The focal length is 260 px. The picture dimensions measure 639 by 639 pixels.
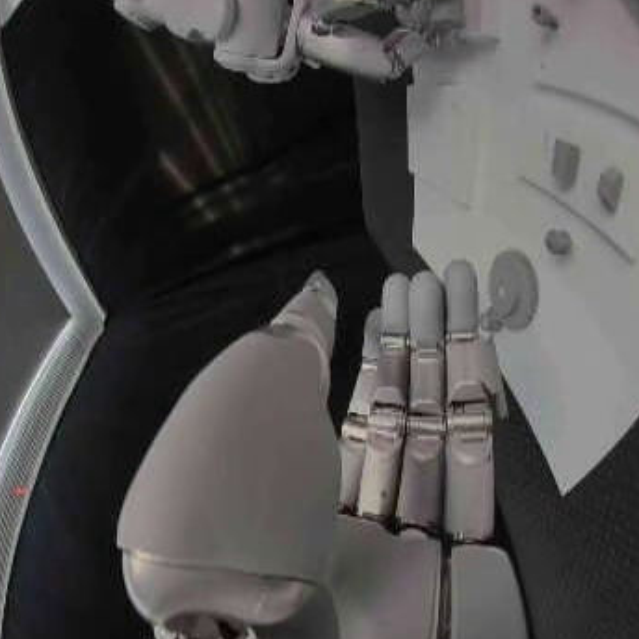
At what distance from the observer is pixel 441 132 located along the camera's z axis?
277 millimetres

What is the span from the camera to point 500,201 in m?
0.208

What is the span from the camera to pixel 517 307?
198 millimetres

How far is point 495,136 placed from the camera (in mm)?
189

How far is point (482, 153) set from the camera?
215 mm

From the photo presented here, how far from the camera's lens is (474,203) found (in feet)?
0.829

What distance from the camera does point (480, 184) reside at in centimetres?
23.4

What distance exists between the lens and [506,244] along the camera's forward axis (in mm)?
214
